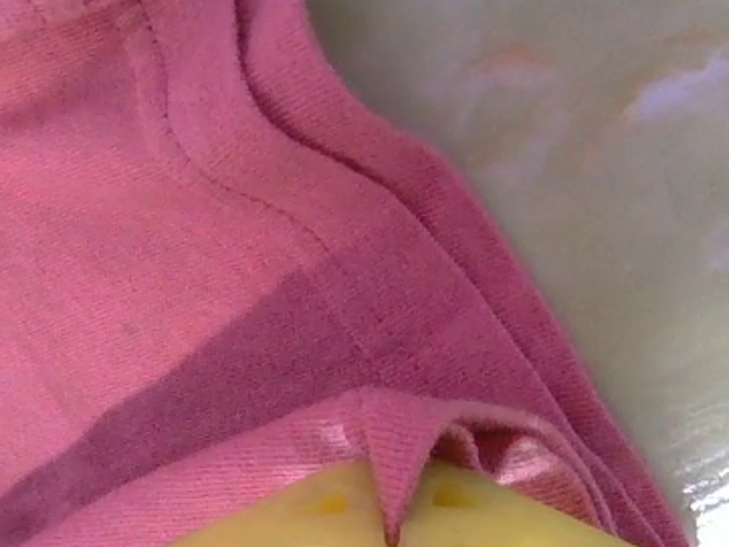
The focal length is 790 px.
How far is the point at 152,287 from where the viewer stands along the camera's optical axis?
5.26 inches

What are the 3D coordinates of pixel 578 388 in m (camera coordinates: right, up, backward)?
(0.030, -0.016, -0.113)

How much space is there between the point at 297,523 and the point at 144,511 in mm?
60

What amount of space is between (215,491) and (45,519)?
5.0 centimetres

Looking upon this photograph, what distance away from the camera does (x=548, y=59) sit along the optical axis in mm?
103

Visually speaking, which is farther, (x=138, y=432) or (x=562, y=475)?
(x=138, y=432)

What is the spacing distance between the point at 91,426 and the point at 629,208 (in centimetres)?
10.1

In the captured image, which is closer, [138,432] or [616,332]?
[616,332]

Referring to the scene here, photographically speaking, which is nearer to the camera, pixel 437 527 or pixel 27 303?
pixel 437 527

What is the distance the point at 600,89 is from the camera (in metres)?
0.102

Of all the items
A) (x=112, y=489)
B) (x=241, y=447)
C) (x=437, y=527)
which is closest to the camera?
(x=437, y=527)

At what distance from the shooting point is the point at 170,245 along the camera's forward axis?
0.129m

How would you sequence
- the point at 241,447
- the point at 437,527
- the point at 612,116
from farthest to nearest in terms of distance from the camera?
the point at 241,447
the point at 612,116
the point at 437,527

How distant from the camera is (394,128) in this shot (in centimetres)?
11.0

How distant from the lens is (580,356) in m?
0.114

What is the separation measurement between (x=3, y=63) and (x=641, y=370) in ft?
0.352

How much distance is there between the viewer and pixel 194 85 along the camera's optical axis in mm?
115

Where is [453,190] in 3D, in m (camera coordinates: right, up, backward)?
(0.013, 0.012, -0.110)

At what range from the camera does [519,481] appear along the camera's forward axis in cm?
10.9

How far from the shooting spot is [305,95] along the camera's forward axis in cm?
11.1

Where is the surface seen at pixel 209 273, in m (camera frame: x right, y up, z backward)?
(-0.025, 0.000, -0.129)

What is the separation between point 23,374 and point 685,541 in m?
0.115
